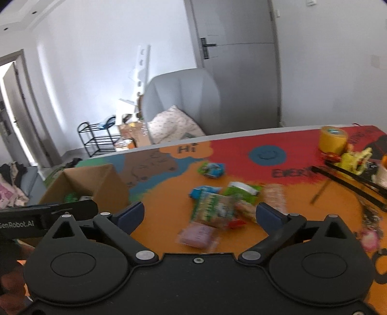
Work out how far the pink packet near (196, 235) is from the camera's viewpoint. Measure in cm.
roughly 25.3 centimetres

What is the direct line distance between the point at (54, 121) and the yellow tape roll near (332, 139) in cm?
roughly 322.9 centimetres

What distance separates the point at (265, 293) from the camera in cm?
roughly 3.8 centimetres

